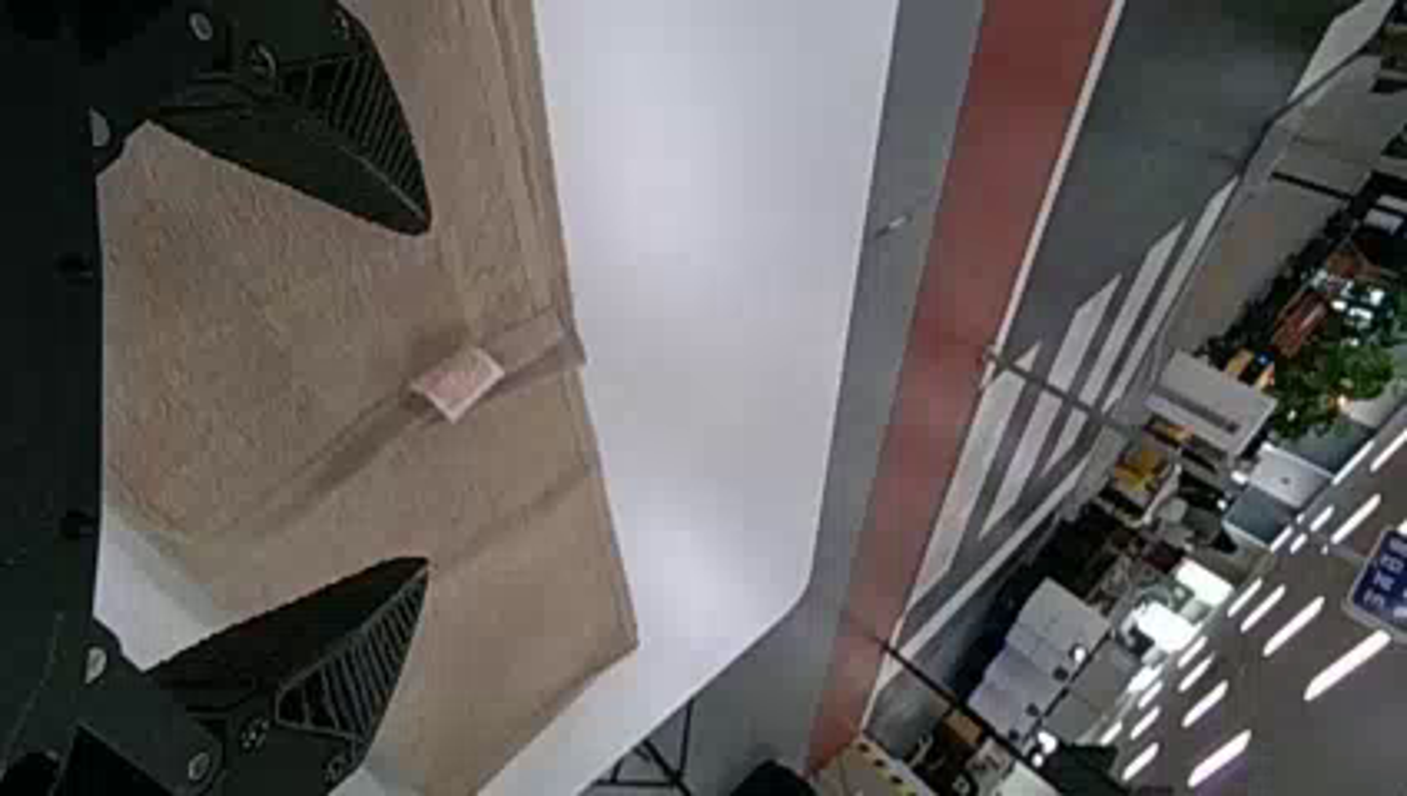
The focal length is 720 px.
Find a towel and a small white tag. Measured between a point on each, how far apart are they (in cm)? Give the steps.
Towel: at (247, 346), depth ~ 24.0 cm
Small white tag: at (459, 383), depth ~ 29.4 cm
Gap across the image ~ 5.5 cm
Depth gap = 29.4 - 24.0 = 5.4 cm
Distance = sqrt(gap across the image**2 + depth gap**2) = sqrt(5.5**2 + 5.4**2) = 7.7 cm
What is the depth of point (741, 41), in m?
0.32
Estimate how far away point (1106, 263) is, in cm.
409.7
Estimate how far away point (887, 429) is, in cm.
311.4
